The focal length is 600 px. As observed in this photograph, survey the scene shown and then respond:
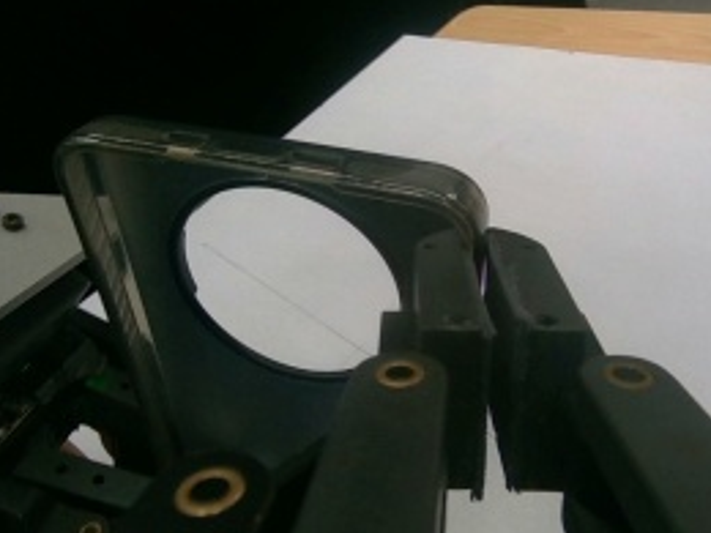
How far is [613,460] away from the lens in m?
0.057

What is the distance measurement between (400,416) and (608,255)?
0.928 feet

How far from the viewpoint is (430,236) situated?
10.5 centimetres

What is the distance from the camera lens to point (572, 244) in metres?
0.327

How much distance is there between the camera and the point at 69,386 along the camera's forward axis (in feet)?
0.594

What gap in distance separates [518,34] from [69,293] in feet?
1.686

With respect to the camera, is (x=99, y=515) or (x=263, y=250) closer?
(x=99, y=515)

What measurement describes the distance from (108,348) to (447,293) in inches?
5.60

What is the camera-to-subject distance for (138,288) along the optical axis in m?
0.150

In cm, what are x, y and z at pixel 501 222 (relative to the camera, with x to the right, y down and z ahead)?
(9.2, -2.7, 36.3)

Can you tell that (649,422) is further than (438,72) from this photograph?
No

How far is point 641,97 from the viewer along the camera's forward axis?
38.8cm

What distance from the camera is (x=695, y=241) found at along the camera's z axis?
0.293 meters

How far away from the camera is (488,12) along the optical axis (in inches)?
24.17

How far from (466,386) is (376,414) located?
1.8 centimetres

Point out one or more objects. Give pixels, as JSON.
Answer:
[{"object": "case", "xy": [135, 263]}]

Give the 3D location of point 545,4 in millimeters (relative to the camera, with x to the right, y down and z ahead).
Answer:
(479, -661, 1432)

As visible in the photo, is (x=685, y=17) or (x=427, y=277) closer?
(x=427, y=277)
